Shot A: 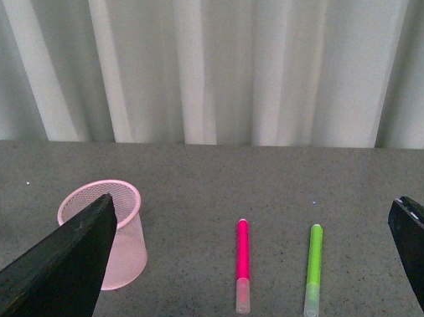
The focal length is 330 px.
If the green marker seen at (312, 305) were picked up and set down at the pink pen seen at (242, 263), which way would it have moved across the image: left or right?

left

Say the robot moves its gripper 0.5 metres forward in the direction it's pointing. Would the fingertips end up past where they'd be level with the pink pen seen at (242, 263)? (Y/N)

Y

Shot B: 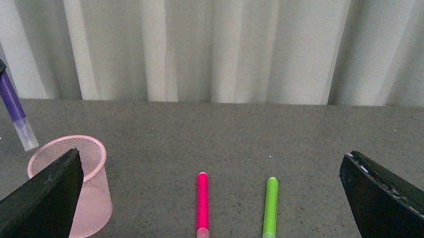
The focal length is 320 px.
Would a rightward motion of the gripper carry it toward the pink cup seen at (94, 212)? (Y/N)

N

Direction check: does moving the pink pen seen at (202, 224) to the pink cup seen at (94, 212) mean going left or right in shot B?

left

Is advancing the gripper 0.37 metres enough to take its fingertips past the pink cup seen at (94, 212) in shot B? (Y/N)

Y

